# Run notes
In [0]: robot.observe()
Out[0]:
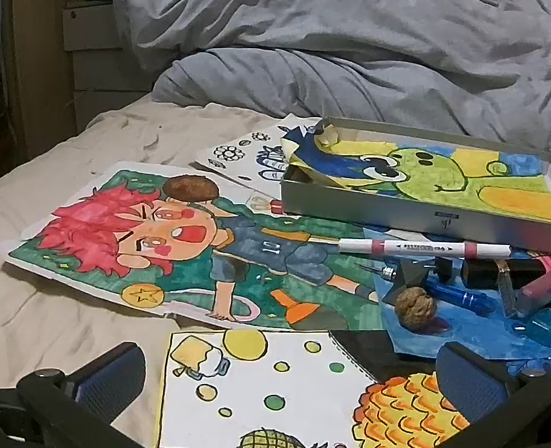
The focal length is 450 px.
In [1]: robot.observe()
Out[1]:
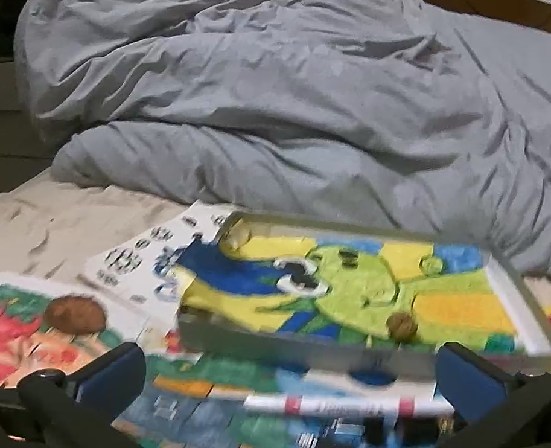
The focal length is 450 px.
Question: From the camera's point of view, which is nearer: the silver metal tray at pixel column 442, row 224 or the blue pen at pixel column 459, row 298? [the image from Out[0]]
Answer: The blue pen.

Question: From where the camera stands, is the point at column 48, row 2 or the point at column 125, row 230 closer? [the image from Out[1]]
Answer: The point at column 125, row 230.

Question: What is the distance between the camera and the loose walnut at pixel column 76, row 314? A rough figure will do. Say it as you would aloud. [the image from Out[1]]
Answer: Four hundred four millimetres.

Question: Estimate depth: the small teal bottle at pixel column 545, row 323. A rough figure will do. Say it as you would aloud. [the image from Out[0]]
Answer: Two hundred ninety-five millimetres.

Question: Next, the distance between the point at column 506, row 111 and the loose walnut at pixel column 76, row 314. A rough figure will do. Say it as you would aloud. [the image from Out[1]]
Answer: Six hundred ninety millimetres.

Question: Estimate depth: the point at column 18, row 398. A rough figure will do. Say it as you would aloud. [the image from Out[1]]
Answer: Eighty-four millimetres.

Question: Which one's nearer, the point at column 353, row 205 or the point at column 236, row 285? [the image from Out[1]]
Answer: The point at column 236, row 285.

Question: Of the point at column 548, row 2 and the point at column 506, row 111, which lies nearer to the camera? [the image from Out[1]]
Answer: The point at column 506, row 111.

